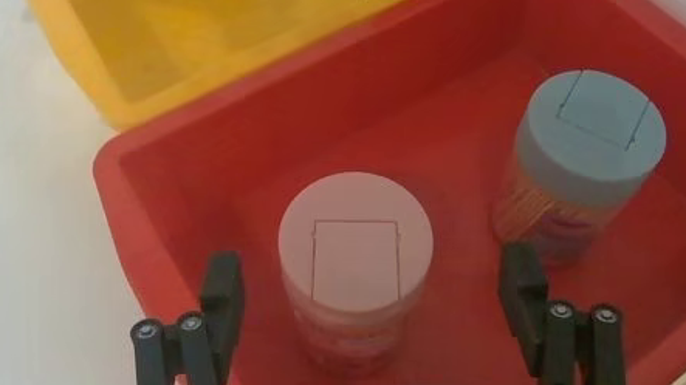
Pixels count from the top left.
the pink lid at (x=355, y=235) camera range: 19.2cm.
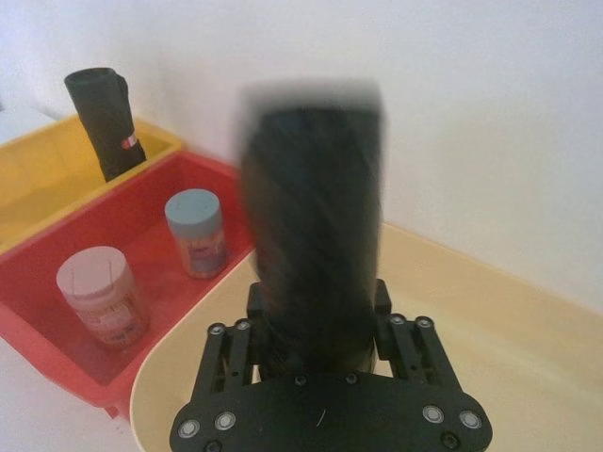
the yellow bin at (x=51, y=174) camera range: 48.0cm.
